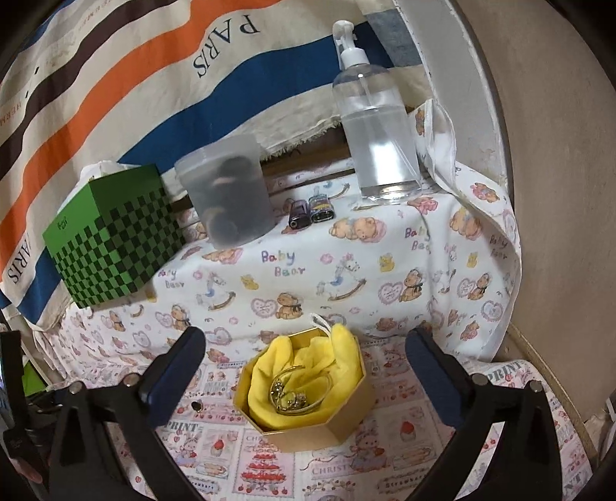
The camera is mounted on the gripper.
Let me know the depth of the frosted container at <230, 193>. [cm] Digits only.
21.3

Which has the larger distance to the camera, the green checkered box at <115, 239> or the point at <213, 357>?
point at <213, 357>

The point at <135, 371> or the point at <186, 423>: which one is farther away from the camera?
point at <135, 371>

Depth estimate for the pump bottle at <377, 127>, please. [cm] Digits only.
21.1

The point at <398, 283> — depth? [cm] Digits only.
22.3

